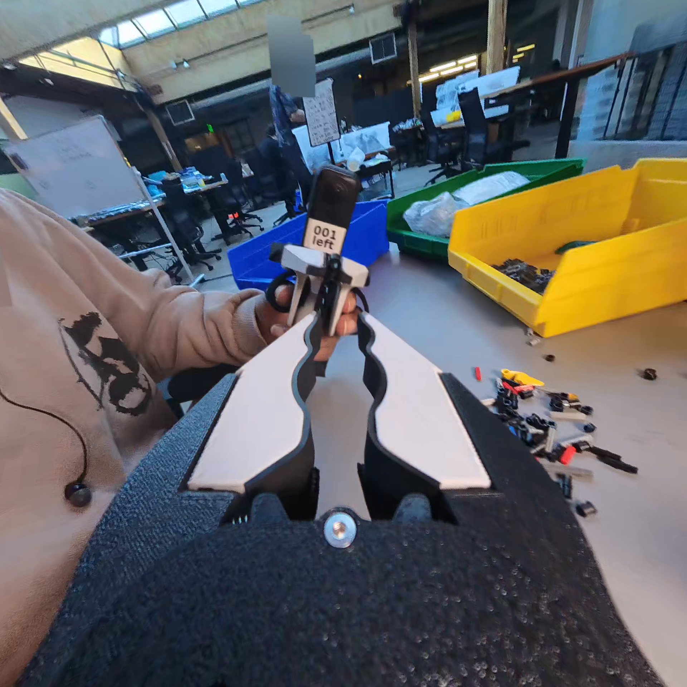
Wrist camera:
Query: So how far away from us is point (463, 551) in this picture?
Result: About 4.9 centimeters.
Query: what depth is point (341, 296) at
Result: About 19.5 centimeters.
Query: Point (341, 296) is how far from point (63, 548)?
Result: About 26.3 centimeters.
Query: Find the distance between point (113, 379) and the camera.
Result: About 29.7 centimeters.
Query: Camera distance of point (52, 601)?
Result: About 19.4 centimeters.
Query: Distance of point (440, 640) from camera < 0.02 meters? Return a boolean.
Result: False
